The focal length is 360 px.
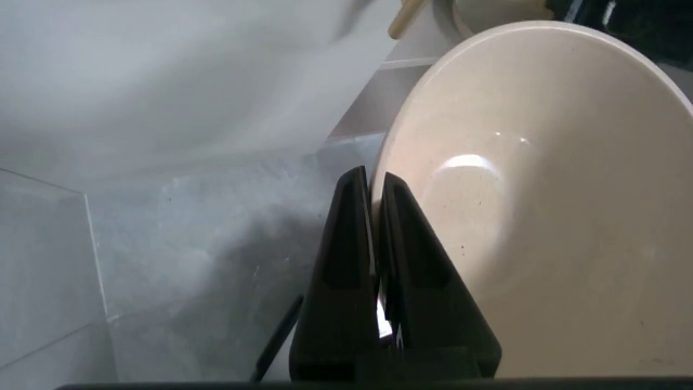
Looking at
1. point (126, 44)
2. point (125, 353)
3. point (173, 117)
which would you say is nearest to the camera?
point (126, 44)

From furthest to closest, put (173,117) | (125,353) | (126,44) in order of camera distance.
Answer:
1. (125,353)
2. (173,117)
3. (126,44)

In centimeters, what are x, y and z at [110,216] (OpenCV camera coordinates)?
(-43.2, 2.9, 64.5)

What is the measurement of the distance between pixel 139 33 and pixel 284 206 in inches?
21.59

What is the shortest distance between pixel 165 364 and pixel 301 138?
0.498m

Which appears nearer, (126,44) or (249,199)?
(126,44)

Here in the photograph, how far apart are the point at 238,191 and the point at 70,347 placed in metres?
0.366

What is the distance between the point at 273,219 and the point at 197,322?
24.6cm

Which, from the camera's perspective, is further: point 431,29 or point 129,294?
point 129,294

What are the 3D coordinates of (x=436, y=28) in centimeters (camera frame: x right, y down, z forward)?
(10.4, -19.6, 40.1)

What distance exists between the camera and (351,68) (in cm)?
35.2

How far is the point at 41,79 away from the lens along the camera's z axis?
9.50 inches

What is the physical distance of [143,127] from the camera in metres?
0.361

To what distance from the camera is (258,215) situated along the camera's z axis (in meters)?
0.734

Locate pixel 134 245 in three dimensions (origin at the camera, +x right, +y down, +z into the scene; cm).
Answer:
(-39.3, 8.3, 65.3)

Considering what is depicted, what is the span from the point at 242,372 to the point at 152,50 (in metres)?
0.649

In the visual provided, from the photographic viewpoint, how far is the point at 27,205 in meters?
0.469

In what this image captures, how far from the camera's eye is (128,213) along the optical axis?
0.655 meters

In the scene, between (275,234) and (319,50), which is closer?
(319,50)

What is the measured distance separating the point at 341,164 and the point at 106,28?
2.021 feet

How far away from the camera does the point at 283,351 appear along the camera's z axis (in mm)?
512

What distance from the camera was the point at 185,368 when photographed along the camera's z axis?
67.2 centimetres

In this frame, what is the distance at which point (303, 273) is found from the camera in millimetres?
752
